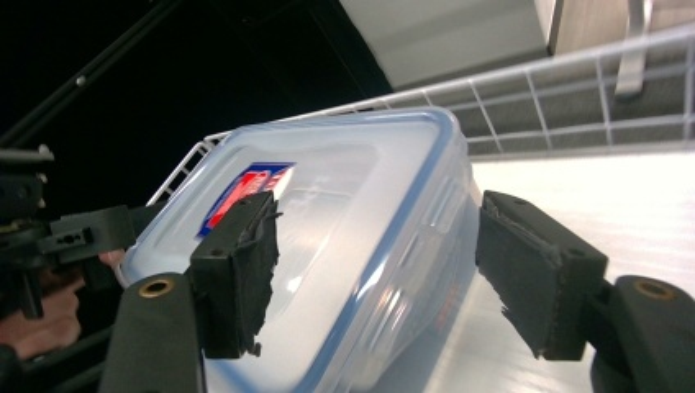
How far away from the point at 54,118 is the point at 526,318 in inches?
39.89

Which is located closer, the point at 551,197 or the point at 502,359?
the point at 502,359

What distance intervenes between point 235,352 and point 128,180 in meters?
0.998

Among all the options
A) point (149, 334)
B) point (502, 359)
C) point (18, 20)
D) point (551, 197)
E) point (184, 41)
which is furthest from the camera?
point (184, 41)

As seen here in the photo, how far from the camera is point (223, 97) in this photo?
1030 mm

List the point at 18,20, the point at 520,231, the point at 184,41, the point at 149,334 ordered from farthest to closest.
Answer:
the point at 184,41 → the point at 18,20 → the point at 520,231 → the point at 149,334

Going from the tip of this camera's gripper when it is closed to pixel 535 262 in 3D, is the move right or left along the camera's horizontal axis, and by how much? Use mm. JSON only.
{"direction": "right", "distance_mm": 34}

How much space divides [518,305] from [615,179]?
355 mm

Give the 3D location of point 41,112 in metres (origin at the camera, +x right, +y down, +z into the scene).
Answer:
(-0.666, -0.187, 0.773)

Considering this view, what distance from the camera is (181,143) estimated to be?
3.220 ft

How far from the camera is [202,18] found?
37.23 inches

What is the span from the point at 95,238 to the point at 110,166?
0.842 metres

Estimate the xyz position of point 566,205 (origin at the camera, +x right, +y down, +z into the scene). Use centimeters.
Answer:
(22.9, 0.8, 36.8)

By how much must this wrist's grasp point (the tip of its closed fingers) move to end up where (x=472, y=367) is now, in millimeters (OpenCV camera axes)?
(102, 140, 196)

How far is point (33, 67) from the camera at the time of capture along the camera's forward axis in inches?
30.02

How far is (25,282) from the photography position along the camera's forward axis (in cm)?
19.9

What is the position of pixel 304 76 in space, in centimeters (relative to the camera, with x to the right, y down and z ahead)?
(-13.5, -39.1, 114.4)

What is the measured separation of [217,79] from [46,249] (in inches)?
36.51

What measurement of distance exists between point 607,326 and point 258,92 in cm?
112.7

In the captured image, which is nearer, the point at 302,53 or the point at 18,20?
the point at 18,20

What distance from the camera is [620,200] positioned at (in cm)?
34.0

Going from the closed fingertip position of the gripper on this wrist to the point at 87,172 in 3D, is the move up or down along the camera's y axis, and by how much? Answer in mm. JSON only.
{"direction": "up", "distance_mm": 68}

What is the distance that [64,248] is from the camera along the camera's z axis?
18.2cm

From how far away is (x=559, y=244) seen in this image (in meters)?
0.076

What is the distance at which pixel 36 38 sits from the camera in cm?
75.9

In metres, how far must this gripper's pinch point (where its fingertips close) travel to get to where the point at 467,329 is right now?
0.270

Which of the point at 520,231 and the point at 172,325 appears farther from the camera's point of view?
the point at 520,231
